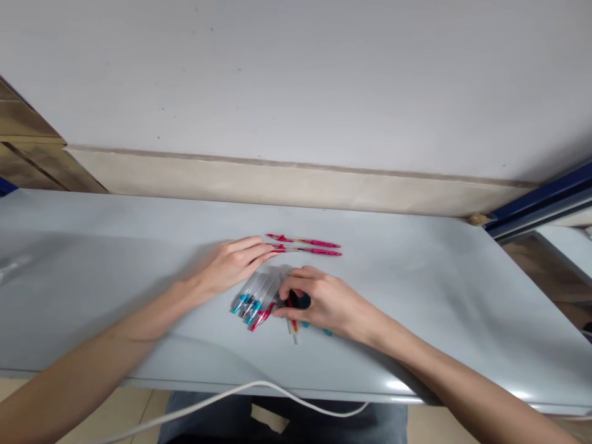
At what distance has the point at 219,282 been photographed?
9.87 inches

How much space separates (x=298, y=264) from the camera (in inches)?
14.07

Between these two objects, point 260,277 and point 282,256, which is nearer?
point 260,277

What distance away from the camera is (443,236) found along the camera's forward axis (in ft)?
1.536

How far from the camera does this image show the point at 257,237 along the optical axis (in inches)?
11.40

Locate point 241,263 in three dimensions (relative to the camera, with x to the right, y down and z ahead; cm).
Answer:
(-7.2, 7.1, 24.6)

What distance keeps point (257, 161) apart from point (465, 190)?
0.423 metres

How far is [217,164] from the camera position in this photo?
371 millimetres

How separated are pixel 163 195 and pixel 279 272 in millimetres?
365

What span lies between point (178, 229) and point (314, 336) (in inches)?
13.07

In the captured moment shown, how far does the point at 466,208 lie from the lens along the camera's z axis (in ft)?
1.601

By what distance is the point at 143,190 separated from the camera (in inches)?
16.53

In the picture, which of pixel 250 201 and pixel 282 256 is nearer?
pixel 282 256

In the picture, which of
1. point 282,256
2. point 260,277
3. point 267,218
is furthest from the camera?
point 267,218

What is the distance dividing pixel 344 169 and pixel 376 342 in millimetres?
355

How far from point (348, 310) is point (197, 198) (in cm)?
41.6

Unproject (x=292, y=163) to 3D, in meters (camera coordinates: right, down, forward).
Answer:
(-0.009, -0.152, 0.385)

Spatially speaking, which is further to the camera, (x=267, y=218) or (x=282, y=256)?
(x=267, y=218)

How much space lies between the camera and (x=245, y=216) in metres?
0.424

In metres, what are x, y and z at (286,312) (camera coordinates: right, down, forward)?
(-0.015, 0.158, 0.261)

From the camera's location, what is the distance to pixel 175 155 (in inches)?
13.85

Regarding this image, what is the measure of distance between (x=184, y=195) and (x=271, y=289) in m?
0.341

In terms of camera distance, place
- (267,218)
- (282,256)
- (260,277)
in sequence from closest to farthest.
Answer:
(260,277)
(282,256)
(267,218)
